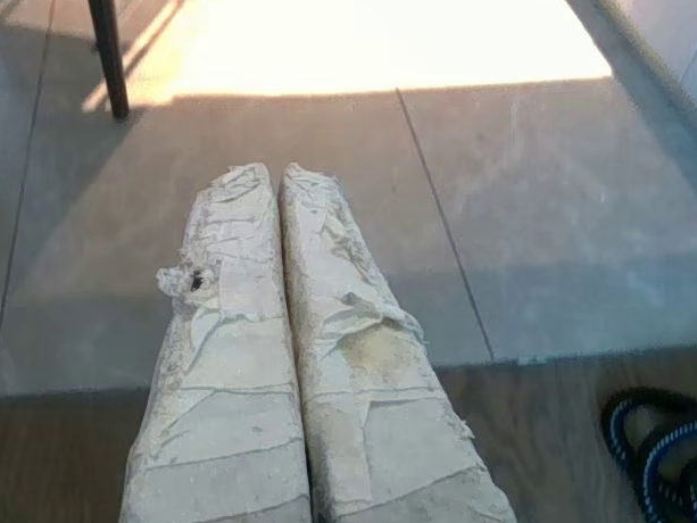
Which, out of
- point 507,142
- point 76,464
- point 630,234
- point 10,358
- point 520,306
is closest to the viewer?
point 76,464

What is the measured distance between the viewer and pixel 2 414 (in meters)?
0.817

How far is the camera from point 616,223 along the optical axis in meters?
1.107

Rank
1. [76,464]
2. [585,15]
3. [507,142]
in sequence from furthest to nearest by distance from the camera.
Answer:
[585,15] → [507,142] → [76,464]

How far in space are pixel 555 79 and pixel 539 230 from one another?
36.3 cm

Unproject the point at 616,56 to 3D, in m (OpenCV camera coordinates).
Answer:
(0.457, -0.360, 1.372)

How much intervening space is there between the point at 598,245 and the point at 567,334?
0.548 feet

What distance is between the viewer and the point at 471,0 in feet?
4.797

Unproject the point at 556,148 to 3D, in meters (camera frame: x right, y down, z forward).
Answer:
(0.310, -0.176, 1.202)

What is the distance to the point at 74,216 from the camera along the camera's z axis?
101.8 centimetres

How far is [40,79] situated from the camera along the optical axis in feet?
3.976

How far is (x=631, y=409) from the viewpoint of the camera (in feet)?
2.980

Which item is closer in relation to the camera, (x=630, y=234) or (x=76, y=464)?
(x=76, y=464)

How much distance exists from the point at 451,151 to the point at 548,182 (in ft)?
0.478

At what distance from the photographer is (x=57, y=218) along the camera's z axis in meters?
1.012

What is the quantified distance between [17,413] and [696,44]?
1042mm

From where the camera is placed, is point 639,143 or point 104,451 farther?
point 639,143

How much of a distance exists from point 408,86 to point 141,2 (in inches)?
22.06

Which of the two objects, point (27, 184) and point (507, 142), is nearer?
point (27, 184)

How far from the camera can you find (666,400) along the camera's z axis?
917 millimetres

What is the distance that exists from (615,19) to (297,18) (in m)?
0.580

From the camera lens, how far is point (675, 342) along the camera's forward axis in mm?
988

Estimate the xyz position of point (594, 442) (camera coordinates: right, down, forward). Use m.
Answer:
(0.264, 0.200, 0.885)
